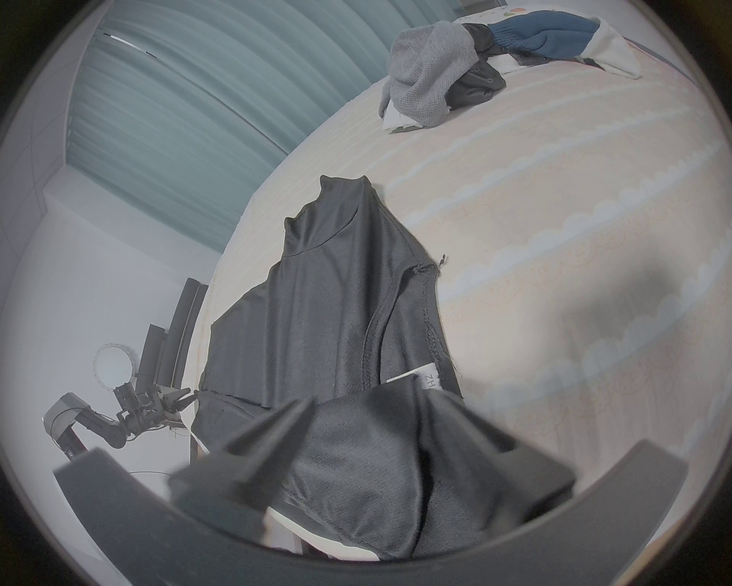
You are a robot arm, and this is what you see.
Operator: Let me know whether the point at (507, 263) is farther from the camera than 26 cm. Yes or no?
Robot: no
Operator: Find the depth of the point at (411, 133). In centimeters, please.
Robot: Roughly 24.5 cm.
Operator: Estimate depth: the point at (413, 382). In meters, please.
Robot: Maybe 0.114 m.
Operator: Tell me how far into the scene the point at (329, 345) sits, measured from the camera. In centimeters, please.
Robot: 17.6 cm, roughly.
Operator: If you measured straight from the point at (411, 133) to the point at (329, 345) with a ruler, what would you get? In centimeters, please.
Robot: That's roughly 31.5 cm.
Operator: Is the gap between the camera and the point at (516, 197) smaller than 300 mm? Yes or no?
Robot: yes
